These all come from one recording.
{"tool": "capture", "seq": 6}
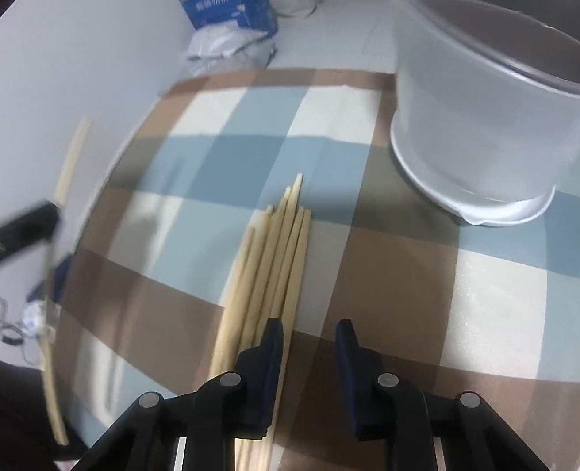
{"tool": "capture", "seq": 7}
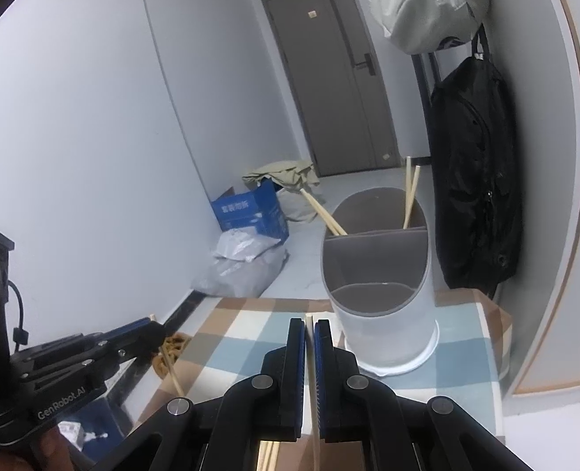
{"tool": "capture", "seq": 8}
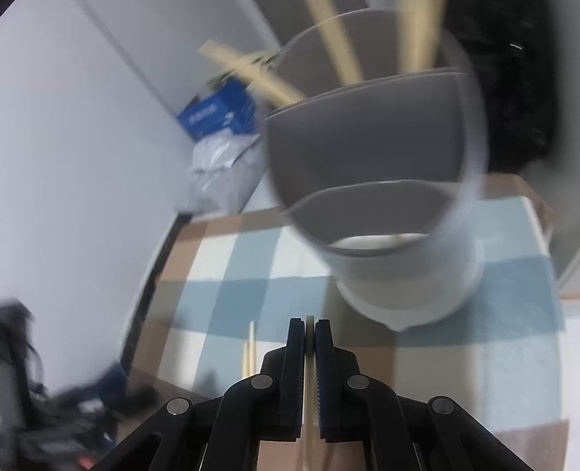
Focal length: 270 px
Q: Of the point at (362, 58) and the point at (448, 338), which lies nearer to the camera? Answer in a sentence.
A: Comparing how far the point at (362, 58) and the point at (448, 338) are from the camera, the nearer is the point at (362, 58).
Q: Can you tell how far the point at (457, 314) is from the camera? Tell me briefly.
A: The camera depth at the point at (457, 314) is 6.4 in.
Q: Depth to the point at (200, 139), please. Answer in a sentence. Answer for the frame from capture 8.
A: Looking through the camera, the point at (200, 139) is about 45.2 in away.
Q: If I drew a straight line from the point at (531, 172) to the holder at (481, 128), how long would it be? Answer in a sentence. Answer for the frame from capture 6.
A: The distance from the point at (531, 172) to the holder at (481, 128) is 1.3 in.
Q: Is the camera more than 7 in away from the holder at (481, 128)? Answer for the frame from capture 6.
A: No.
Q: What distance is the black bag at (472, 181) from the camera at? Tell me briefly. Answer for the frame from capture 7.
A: The depth of the black bag at (472, 181) is 13.3 in.
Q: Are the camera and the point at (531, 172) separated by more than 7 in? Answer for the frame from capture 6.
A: No.
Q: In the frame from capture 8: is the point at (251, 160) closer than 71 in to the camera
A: Yes.
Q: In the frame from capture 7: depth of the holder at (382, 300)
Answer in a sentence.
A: In camera coordinates, the holder at (382, 300) has a depth of 8.8 in.
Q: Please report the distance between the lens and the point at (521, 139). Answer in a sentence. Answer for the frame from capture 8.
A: The range from the camera to the point at (521, 139) is 9.2 in.
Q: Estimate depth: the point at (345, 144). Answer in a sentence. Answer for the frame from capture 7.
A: The image puts the point at (345, 144) at a depth of 85.3 in.
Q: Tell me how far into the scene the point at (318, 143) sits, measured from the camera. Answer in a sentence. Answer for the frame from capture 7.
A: From where the picture was taken, the point at (318, 143) is about 88.6 in away.
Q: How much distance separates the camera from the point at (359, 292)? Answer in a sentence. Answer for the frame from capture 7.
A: The distance between the lens and the point at (359, 292) is 9.4 in.
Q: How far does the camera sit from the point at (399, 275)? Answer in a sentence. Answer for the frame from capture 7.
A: Looking through the camera, the point at (399, 275) is about 9.5 in away.
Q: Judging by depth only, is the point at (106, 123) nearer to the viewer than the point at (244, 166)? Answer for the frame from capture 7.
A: Yes.
